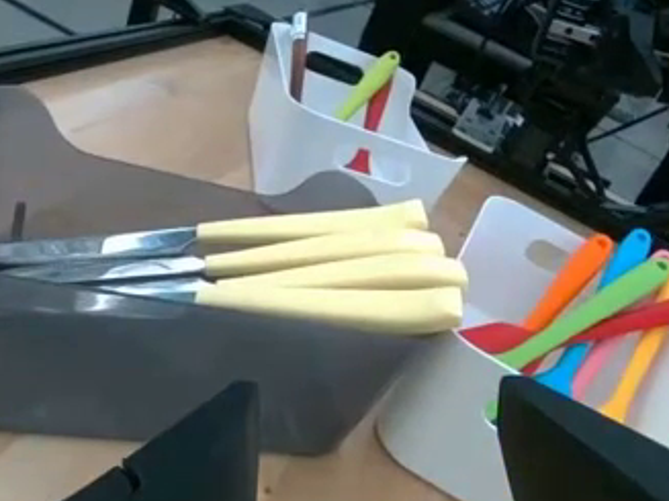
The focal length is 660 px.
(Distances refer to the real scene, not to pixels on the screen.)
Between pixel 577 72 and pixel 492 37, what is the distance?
0.518 m

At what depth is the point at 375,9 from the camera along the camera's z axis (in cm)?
109.6

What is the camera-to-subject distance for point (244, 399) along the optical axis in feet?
0.314

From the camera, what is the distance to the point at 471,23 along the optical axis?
3.512ft

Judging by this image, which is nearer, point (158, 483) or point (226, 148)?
point (158, 483)

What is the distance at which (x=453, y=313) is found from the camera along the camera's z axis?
10.51 inches

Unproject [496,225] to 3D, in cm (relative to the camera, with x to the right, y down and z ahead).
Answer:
(10.3, -1.5, 43.0)

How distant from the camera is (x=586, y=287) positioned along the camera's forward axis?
411 millimetres

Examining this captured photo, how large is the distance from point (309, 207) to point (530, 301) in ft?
0.581

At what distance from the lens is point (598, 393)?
362 millimetres

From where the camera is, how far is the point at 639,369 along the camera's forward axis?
371mm

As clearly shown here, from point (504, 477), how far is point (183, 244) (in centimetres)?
18.0

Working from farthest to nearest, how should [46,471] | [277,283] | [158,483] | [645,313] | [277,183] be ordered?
[277,183] → [645,313] → [277,283] → [46,471] → [158,483]

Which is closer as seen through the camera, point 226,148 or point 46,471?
point 46,471

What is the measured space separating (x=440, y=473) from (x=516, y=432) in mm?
214

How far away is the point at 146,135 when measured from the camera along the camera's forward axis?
0.489m

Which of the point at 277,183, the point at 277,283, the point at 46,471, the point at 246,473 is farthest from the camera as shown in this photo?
the point at 277,183

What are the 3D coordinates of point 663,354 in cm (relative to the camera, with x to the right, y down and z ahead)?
(19.4, 6.2, 39.3)

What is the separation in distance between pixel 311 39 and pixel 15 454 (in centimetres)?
45.2

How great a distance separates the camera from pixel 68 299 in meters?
0.211

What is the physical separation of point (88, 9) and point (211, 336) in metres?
3.448

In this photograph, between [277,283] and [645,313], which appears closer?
[277,283]

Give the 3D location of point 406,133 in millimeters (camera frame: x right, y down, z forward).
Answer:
(61, -100, 581)
